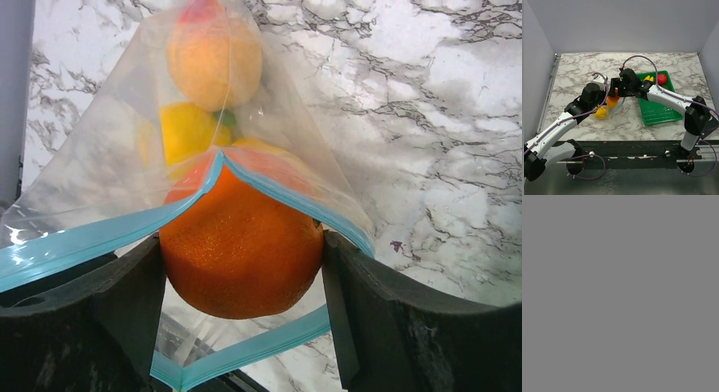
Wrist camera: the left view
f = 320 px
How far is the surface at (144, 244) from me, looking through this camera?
I'd estimate 4.9in.

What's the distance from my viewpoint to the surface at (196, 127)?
It's about 9.8in away.

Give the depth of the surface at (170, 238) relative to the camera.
4.9in.

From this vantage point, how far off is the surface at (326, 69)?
That's 10.2in.

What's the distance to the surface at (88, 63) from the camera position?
15.1in from the camera.

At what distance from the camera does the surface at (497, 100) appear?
Roughly 8.4in.

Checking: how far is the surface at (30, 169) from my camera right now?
Roughly 18.8in from the viewpoint.

